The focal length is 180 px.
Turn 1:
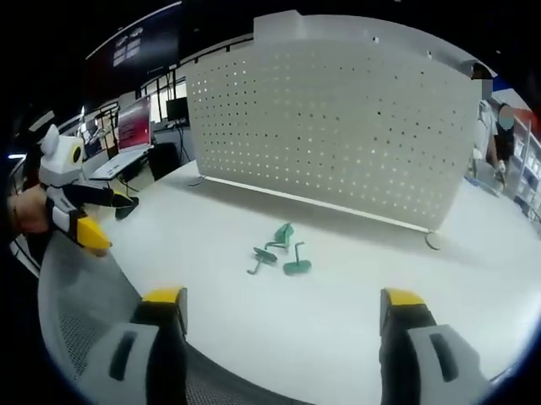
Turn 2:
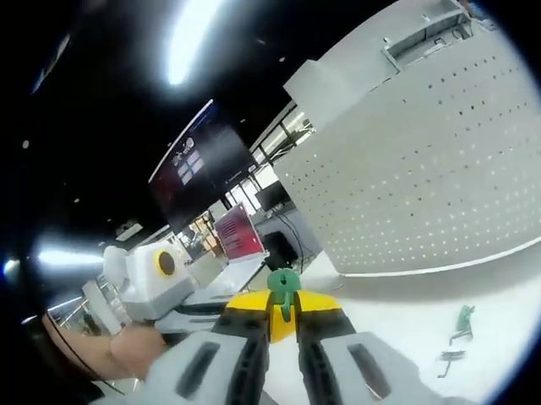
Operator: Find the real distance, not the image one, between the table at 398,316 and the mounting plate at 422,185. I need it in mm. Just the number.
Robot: 246
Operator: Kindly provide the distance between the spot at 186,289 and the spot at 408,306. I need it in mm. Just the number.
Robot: 372
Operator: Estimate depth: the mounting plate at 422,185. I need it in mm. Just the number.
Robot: 225
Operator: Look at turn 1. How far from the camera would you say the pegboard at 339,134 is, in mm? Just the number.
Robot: 312
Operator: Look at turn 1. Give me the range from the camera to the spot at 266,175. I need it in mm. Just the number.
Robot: 441
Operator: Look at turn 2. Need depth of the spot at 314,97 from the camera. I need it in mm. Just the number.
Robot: 2455
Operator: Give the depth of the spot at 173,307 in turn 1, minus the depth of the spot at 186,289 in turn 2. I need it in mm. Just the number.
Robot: -80
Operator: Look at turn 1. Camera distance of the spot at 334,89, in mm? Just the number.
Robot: 265
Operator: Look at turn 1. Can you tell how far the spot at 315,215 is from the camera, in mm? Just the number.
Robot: 388
